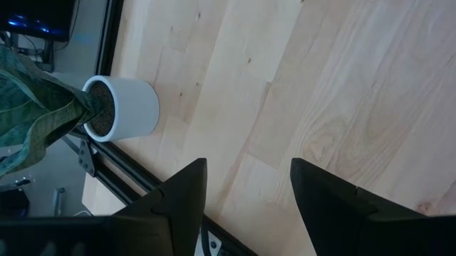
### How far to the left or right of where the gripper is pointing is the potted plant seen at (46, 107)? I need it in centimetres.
The arm's lateral step to align the jaws with the potted plant seen at (46, 107) is 21 cm to the left.

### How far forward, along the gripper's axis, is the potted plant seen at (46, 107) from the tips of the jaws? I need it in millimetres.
The forward distance from the fingertips along the gripper's axis to the potted plant seen at (46, 107) is 139 mm.

